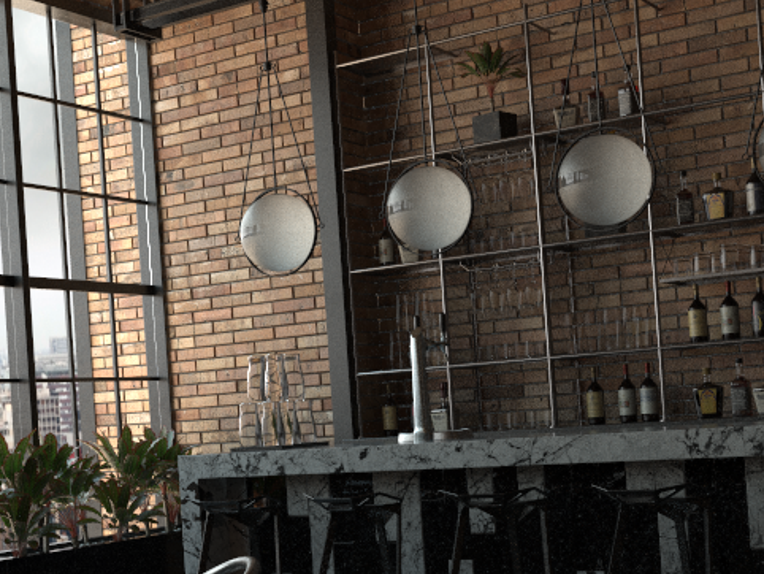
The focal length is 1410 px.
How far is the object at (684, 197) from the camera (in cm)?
689.0
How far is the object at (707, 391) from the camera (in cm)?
684.7
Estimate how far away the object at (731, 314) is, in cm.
680.8
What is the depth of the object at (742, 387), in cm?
675.7
